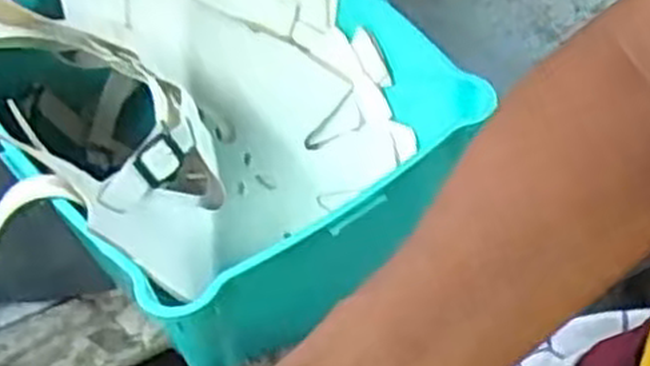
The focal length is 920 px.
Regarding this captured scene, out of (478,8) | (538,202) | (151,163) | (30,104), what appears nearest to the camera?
(538,202)

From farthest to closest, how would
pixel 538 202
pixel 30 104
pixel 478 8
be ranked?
pixel 478 8, pixel 30 104, pixel 538 202

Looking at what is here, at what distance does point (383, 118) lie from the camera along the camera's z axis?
688mm

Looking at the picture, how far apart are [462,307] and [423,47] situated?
29.0cm

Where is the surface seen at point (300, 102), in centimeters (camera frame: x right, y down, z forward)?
(-1.6, -6.0, 69.4)

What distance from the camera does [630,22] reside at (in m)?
0.388

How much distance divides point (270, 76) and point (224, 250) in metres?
0.152

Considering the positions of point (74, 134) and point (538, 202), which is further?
point (74, 134)

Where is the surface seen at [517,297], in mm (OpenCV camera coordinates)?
(82, 49, 385)

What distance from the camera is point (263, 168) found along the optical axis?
0.666 meters

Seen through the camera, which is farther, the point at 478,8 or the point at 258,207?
the point at 478,8

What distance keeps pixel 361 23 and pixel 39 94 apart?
0.229m

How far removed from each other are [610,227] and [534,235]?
3.7 centimetres

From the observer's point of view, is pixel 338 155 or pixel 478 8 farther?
pixel 478 8

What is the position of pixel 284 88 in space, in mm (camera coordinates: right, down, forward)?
(-28, -69, 694)

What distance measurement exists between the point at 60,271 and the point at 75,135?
0.113 meters

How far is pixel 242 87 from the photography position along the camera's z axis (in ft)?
2.259

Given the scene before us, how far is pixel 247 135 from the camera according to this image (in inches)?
26.34

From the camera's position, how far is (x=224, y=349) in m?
0.537

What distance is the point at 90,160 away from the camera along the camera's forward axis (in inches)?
28.00

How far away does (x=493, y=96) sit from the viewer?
56.7 cm

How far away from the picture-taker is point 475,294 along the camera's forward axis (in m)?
0.380

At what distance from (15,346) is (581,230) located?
16.27 inches
